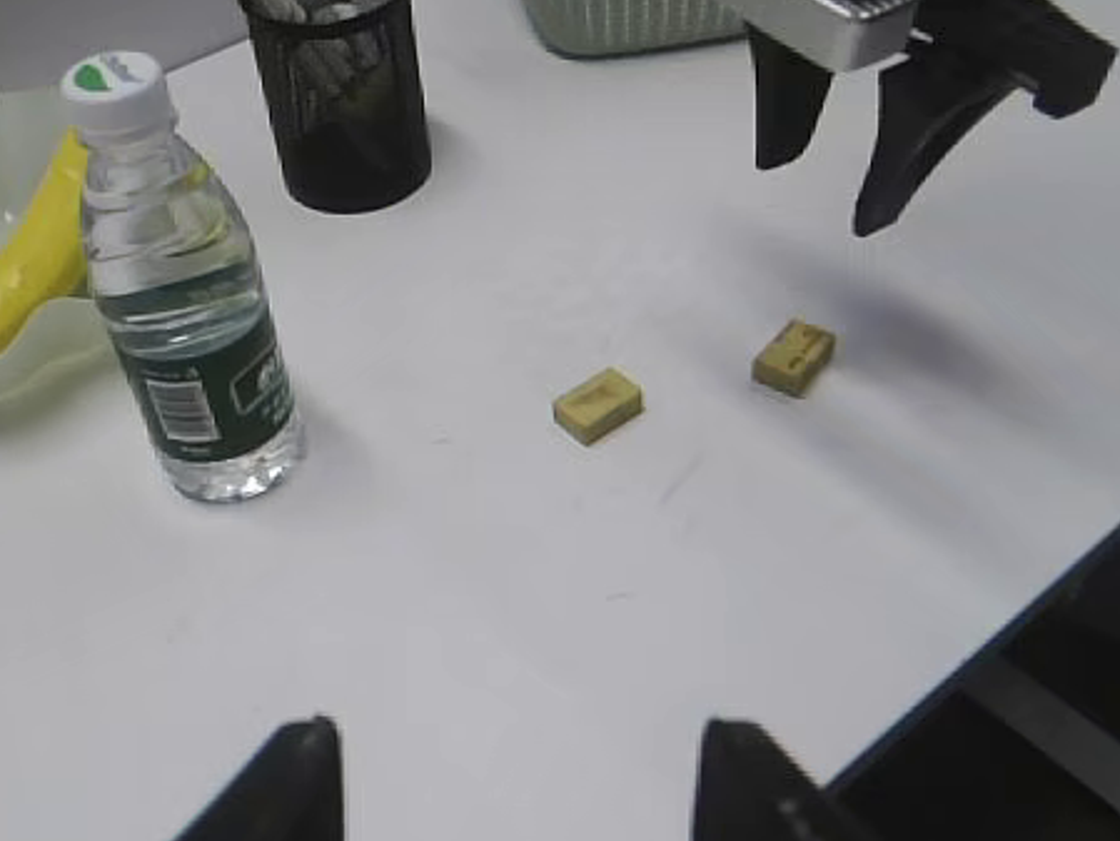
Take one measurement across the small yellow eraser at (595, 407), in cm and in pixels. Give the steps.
Actual size ≈ 3.4 cm
Edge pixels: (565, 426), (634, 385)
Apparent size = √((634 - 565)² + (426 - 385)²) = 80 px
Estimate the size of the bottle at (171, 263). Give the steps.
Actual size ≈ 17.1 cm
Edge pixels: (115, 52), (235, 500)
Apparent size = √((235 - 115)² + (500 - 52)²) = 464 px
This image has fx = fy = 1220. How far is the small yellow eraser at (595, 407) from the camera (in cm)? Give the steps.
Depth = focal length · actual size / apparent size = 1220 · 3.4 / 80 = 51.9 cm
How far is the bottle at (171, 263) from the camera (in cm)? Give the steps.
Depth = focal length · actual size / apparent size = 1220 · 17.1 / 464 = 45.0 cm
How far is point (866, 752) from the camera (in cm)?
39.4
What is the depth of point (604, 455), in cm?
48.9
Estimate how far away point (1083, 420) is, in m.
0.481
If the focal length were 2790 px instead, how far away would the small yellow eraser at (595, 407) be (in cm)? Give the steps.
Depth = focal length · actual size / apparent size = 2790 · 3.4 / 80 = 118.6 cm
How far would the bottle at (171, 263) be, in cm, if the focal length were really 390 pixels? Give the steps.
Depth = focal length · actual size / apparent size = 390 · 17.1 / 464 = 14.4 cm
